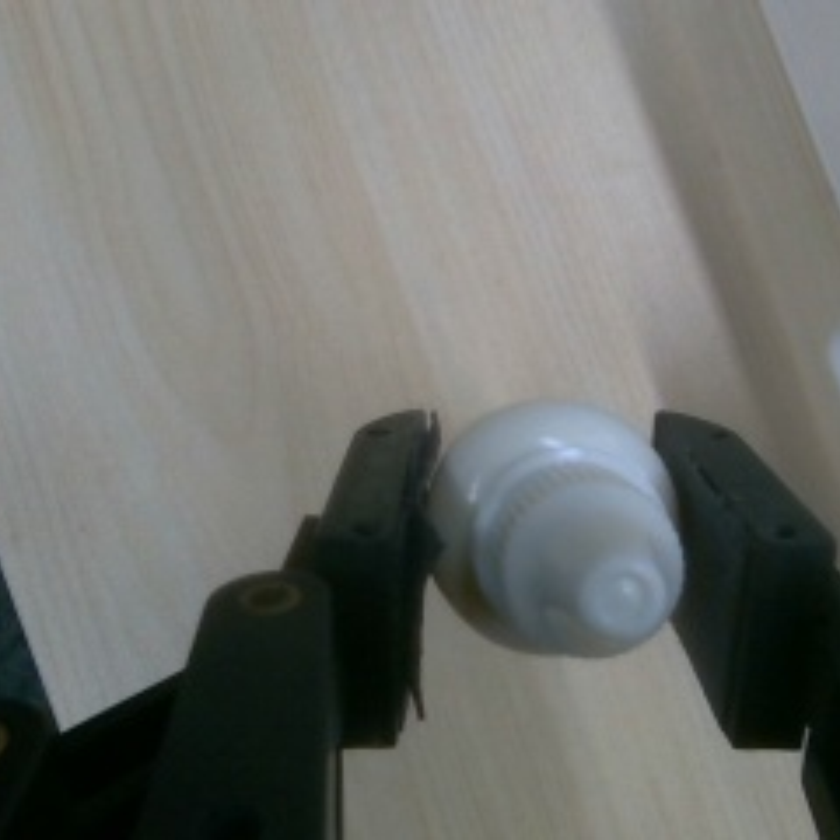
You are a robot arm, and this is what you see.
What's the grasp width for the white bottle in meters? Use a full sentence. A gripper closing on the white bottle needs an opening of about 0.027 meters.
What's the distance from my viewpoint to the white bottle in meters? Use a full sentence. The camera sees the white bottle at a depth of 0.075 meters.
